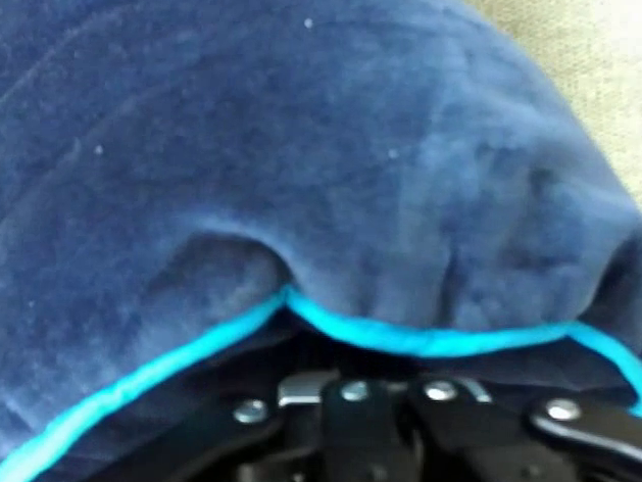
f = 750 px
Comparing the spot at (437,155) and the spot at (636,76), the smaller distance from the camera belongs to the spot at (437,155).
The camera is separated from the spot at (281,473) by 120 mm.
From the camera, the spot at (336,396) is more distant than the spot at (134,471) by 25 mm.
